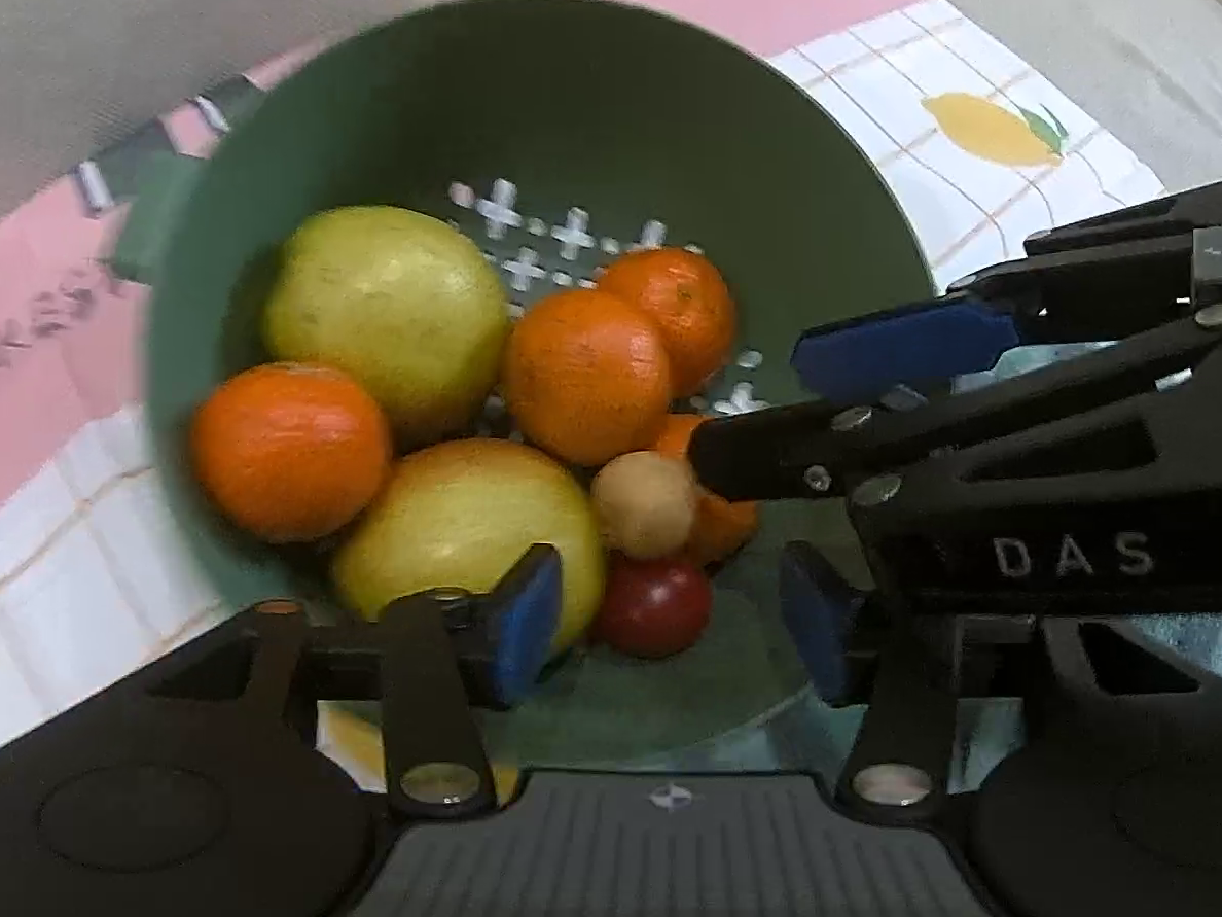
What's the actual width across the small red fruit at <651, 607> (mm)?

The small red fruit at <651, 607>: about 25 mm.

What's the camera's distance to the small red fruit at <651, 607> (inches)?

It's 6.7 in away.

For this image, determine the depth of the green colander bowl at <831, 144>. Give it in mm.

About 193 mm from the camera.

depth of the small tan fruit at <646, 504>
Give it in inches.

Roughly 6.6 in from the viewpoint.

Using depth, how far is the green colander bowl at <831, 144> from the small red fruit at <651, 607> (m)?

0.125 m

